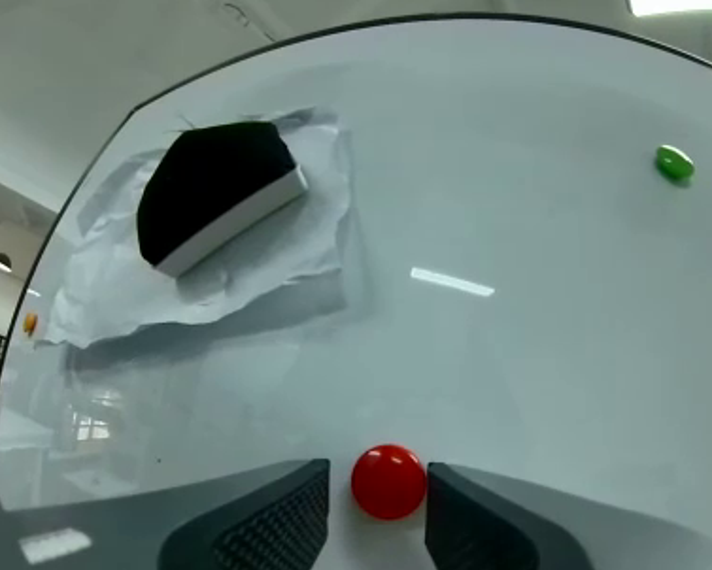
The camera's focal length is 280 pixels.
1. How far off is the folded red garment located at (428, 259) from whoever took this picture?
I don't see the folded red garment anywhere in the frame.
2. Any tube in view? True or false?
False.
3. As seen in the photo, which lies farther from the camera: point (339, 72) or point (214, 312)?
Of point (339, 72) and point (214, 312), the one farther from the camera is point (339, 72).
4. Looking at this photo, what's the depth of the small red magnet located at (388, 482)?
In this image, the depth of the small red magnet located at (388, 482) is roughly 9.6 centimetres.
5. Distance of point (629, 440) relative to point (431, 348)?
distance from point (431, 348) to point (629, 440) is roughly 9.7 centimetres
